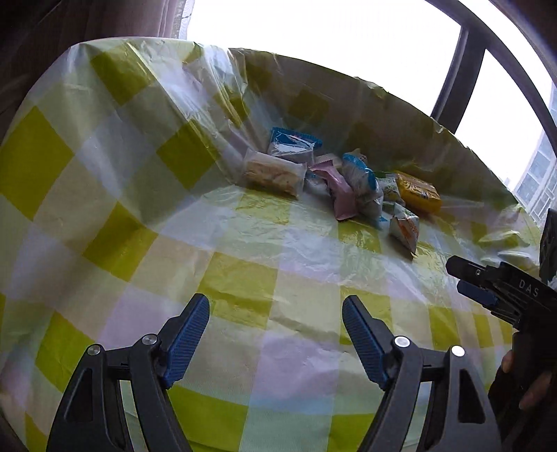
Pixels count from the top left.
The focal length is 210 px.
Depth comparison of the yellow packet at column 417, row 191 and the spot at pixel column 400, row 74: the farther is the spot at pixel column 400, row 74.
From the lens, the yellow-checked tablecloth at column 243, row 277 is about 16.4 centimetres away.
The Euclidean distance from the yellow packet at column 417, row 191 to the yellow-checked tablecloth at column 243, row 277 measures 31.1 centimetres.
With the spot at pixel column 285, row 381 set to zero depth, the spot at pixel column 156, row 100 sits at 2.1 centimetres.
